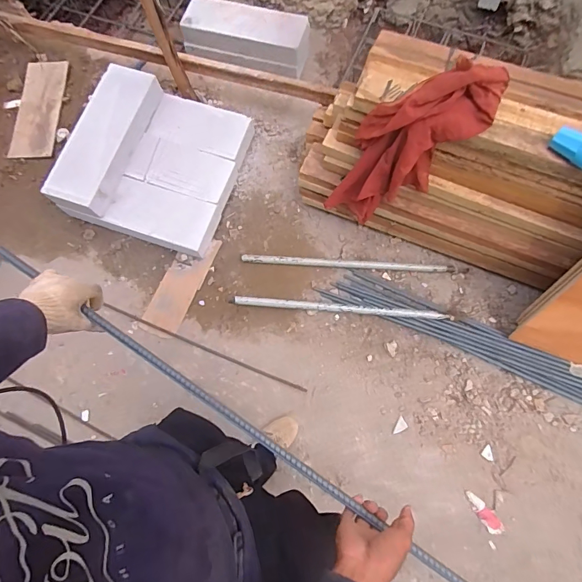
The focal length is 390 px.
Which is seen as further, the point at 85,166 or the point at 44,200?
the point at 44,200

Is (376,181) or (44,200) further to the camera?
(44,200)

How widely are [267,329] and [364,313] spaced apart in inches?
14.62

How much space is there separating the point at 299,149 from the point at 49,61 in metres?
1.486

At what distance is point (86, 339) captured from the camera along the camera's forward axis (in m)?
1.487

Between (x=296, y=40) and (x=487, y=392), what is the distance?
1811 millimetres

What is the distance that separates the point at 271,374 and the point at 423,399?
1.799 ft

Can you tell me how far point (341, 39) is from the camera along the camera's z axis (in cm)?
237.8

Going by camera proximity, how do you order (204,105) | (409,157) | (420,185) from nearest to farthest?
(409,157), (420,185), (204,105)

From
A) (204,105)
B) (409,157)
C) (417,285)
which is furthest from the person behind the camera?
(204,105)

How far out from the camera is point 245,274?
1.568m

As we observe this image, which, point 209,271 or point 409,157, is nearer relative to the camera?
point 409,157

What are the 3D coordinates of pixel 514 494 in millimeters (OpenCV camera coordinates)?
(730, 665, 1271)

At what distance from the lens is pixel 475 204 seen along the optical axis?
4.077 ft

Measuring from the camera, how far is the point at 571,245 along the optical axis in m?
1.201

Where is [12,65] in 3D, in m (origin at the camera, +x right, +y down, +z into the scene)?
(-1.506, -1.219, 2.107)

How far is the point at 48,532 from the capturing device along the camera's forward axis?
22.2cm

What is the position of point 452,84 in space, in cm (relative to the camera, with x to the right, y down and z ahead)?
(40.3, -51.8, 97.4)

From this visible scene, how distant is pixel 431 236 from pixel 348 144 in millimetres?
462

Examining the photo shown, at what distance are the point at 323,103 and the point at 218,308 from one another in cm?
92.8

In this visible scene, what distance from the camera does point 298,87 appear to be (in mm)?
1555

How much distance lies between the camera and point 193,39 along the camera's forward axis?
6.893ft

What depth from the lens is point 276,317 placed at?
1501mm
